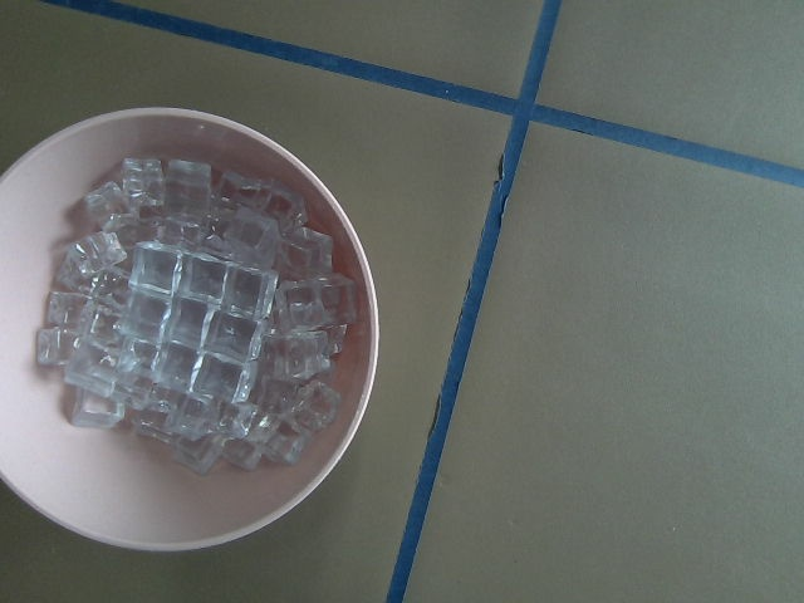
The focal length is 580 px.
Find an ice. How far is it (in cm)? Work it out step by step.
Pixel: (93, 411)
Endpoints: (94, 426), (101, 397)
Apparent span = sqrt((101 - 94)^2 + (426 - 397)^2) = 30 px
Actual span: about 1.7 cm
Distance = focal length * actual span / apparent span = 580 * 1.7 / 30 = 32.9 cm
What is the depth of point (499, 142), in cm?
34.8
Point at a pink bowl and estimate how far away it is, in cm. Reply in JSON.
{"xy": [113, 486], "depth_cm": 30.2}
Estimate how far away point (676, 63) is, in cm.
34.2
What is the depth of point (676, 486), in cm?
35.0
